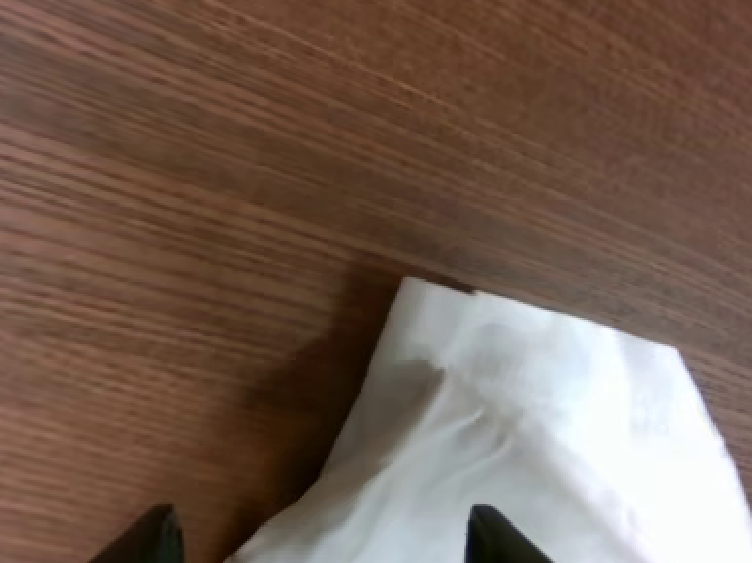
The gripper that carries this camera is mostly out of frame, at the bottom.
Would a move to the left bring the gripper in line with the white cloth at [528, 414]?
Nope.
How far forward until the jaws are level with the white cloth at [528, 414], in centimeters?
6.2 centimeters from the fingertips.
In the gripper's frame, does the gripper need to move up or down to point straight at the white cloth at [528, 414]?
The gripper should go down.
